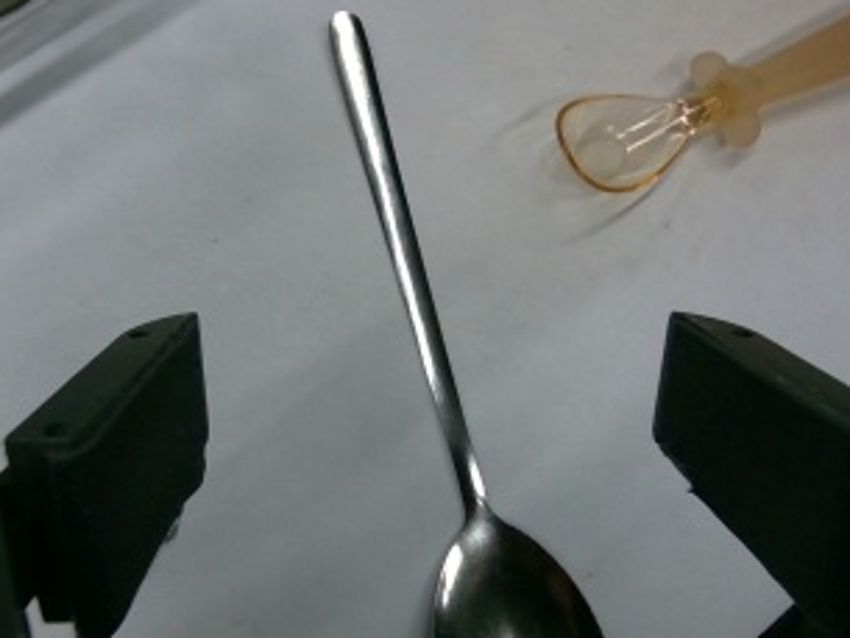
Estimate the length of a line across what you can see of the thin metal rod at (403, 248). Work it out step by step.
Real size ≈ 13.6 cm
Opposite edges: (341, 12), (472, 511)
Size in pixels = √((472 − 341)² + (511 − 12)²) = 516 px
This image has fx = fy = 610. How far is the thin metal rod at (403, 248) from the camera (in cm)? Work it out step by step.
Depth = focal length × real size ÷ size in pixels = 610 × 13.6 ÷ 516 = 16.1 cm
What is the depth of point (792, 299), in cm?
15.7
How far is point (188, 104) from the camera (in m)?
0.159
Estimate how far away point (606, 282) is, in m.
0.155
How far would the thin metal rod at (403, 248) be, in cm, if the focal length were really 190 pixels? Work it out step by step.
Depth = focal length × real size ÷ size in pixels = 190 × 13.6 ÷ 516 = 5.0 cm
